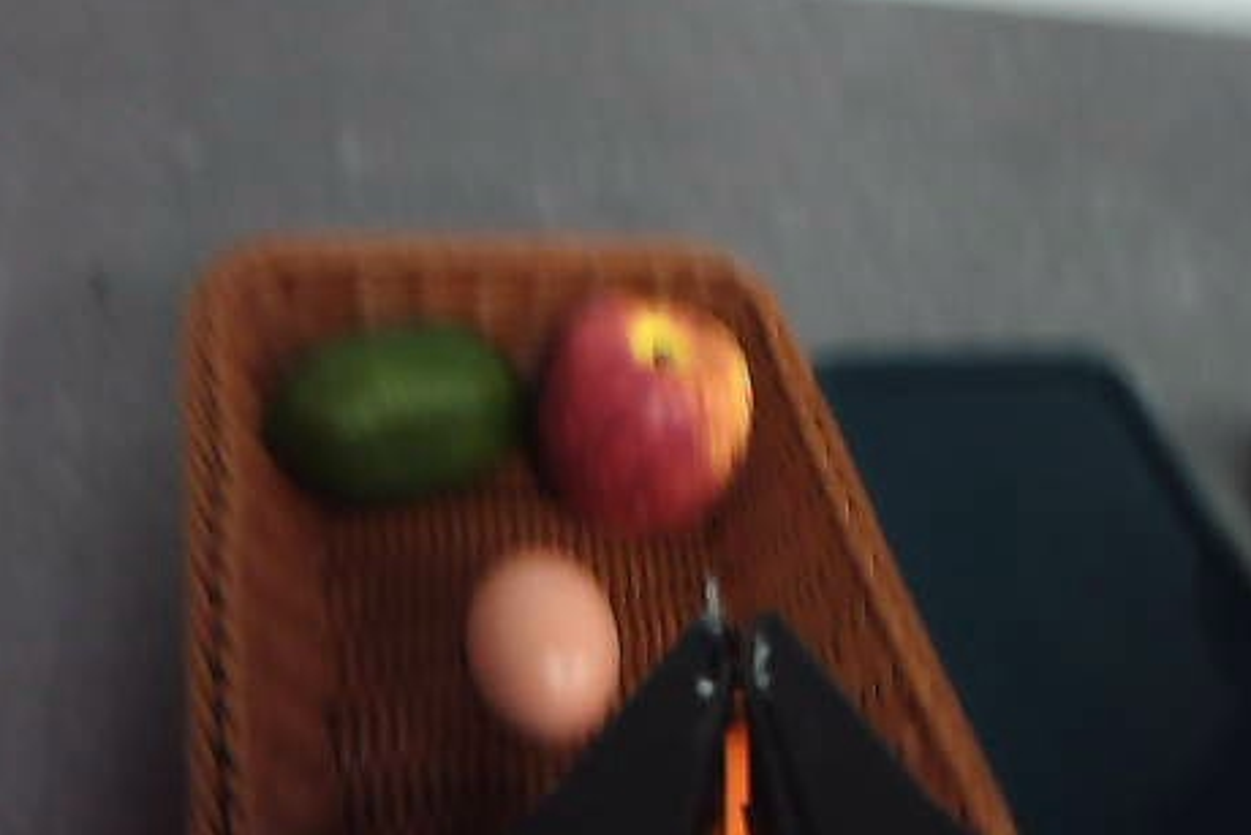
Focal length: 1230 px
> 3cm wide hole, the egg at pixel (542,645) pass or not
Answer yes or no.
no
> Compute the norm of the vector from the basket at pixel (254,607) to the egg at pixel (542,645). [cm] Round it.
8cm
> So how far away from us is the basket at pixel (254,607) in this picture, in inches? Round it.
13in
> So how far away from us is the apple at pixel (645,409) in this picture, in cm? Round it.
38cm
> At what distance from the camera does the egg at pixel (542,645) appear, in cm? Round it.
34cm
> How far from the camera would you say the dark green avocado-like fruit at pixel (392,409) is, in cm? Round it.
38cm
